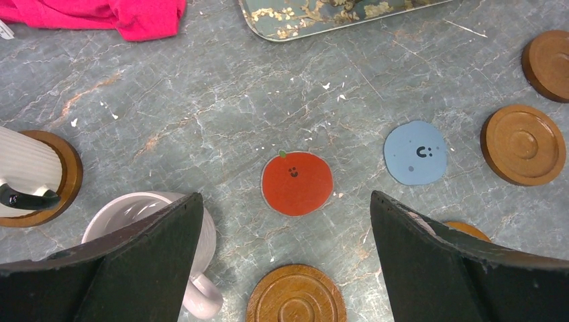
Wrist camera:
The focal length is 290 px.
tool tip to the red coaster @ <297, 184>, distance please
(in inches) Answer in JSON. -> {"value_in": 7.9}
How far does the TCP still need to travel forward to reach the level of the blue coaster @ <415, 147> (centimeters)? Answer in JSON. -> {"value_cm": 16.8}
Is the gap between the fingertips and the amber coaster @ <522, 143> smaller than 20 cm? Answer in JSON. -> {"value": false}
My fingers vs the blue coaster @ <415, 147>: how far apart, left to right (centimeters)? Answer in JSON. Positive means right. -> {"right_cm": 16.5}
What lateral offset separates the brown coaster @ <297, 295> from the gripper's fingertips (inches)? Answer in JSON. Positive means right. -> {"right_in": 0.4}
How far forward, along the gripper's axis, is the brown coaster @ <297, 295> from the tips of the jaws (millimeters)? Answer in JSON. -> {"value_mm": 8}
